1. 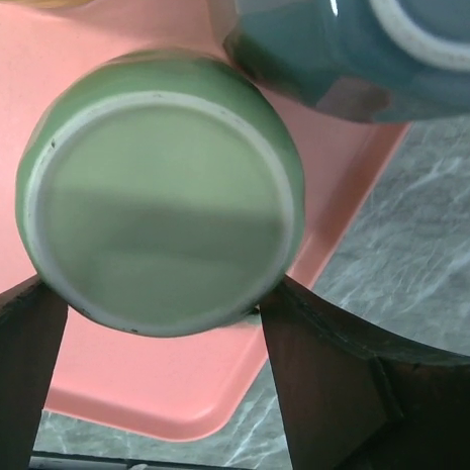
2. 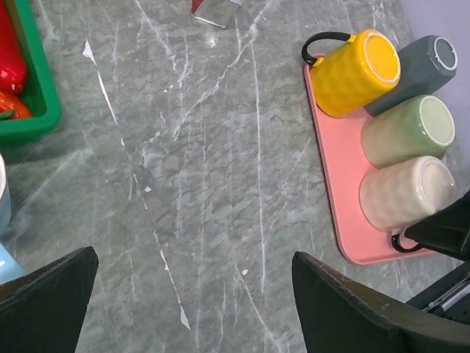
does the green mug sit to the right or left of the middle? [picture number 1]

left

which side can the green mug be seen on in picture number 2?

right

